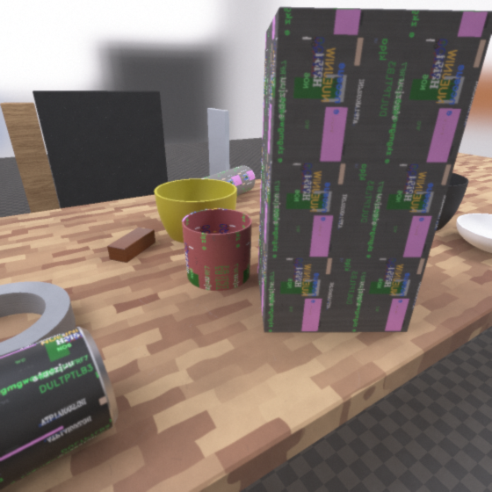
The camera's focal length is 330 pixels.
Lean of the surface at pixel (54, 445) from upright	5°
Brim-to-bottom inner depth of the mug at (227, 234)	0.065 m
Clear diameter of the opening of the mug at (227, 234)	0.072 m
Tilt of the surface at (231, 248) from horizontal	89°
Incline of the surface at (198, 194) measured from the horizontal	82°
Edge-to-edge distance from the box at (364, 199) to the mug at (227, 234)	0.008 m
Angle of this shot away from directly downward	64°
